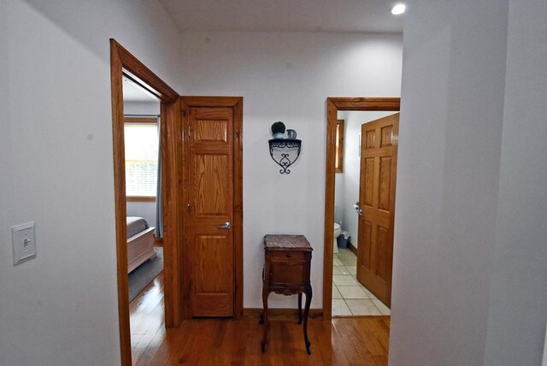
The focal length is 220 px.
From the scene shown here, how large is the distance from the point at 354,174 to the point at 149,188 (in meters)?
4.09

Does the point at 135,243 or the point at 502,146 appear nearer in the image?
the point at 502,146

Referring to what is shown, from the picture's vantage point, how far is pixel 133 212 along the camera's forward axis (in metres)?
4.60

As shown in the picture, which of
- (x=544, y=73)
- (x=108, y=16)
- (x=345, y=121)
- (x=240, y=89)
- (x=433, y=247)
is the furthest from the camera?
(x=345, y=121)

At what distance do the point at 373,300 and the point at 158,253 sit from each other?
11.8 feet

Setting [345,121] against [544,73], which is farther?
[345,121]

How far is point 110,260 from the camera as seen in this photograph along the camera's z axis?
3.99 ft

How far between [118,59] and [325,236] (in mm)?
2141

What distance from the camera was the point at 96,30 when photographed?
1097 mm

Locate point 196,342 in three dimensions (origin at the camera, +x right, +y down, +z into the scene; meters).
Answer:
(-0.69, 1.43, 1.99)

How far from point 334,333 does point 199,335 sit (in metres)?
1.27

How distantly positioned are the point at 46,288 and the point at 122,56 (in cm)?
123

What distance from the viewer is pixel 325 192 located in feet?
7.45

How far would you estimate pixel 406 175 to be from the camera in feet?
3.66

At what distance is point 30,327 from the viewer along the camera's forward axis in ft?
2.56

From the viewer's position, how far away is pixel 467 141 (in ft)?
2.49

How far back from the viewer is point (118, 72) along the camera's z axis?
126cm

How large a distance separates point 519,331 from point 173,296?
2.40m

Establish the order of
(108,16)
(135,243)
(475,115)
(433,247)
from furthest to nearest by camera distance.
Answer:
1. (135,243)
2. (108,16)
3. (433,247)
4. (475,115)

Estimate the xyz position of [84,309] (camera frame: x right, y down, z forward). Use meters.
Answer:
(-0.88, 0.59, 1.03)

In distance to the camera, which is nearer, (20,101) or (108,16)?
(20,101)

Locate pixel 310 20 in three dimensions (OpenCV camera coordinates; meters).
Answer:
(0.34, -1.48, 2.04)

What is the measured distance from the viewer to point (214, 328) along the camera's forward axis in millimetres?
2174
